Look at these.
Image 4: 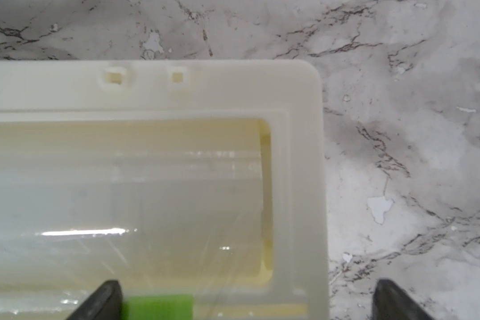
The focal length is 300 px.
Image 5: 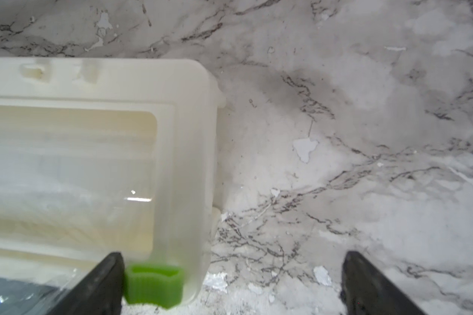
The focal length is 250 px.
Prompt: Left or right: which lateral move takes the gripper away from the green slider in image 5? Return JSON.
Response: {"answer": "right"}

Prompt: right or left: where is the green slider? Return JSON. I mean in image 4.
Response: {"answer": "left"}

